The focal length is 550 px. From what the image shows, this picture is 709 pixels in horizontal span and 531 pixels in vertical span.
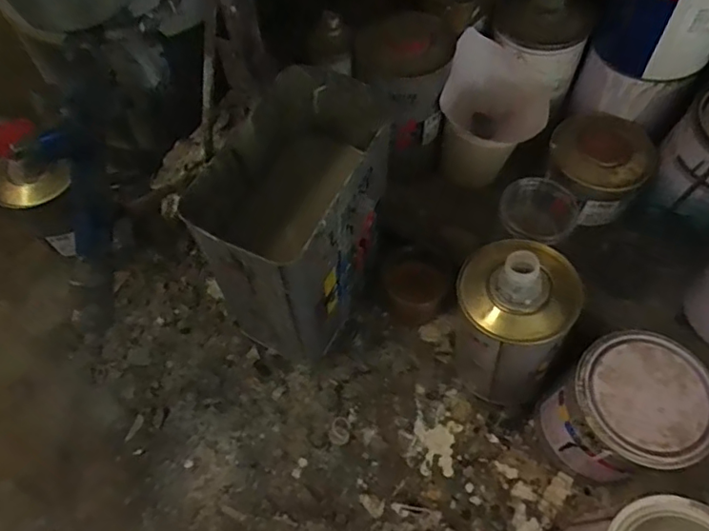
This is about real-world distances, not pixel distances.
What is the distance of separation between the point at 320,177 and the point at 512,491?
1.158 feet

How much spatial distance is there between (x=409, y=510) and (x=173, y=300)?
1.137ft

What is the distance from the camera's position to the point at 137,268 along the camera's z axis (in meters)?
0.657

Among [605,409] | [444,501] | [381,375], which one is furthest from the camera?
[381,375]

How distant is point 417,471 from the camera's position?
54.9 cm

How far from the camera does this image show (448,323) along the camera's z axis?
1.991 ft

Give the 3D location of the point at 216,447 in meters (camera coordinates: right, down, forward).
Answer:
(-0.143, 0.189, 0.561)

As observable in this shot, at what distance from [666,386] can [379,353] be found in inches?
10.76

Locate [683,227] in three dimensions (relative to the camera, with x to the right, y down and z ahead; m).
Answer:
(0.297, -0.034, 0.511)

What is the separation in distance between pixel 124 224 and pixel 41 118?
9.6cm

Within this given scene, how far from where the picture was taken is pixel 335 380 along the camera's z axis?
1.953 ft

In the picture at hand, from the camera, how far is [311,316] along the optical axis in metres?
0.496

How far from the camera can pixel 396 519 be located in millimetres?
528

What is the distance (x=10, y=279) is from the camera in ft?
2.177

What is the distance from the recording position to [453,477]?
0.546 m

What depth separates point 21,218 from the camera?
0.660 m

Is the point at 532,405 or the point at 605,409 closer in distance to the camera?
the point at 605,409

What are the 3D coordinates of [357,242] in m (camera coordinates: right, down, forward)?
(0.003, -0.022, 0.513)

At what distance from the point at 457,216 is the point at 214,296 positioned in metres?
0.299

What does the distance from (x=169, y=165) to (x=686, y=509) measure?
52.0 centimetres

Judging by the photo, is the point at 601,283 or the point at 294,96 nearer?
the point at 294,96

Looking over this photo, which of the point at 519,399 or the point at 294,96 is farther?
the point at 519,399

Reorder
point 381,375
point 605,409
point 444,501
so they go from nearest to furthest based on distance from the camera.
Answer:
point 605,409 < point 444,501 < point 381,375
